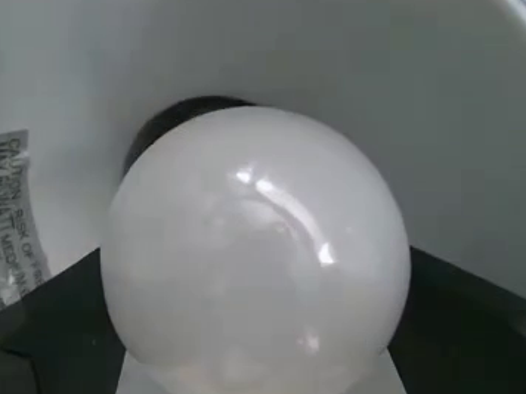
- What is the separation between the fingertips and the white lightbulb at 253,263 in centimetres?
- Approximately 3.6 centimetres.
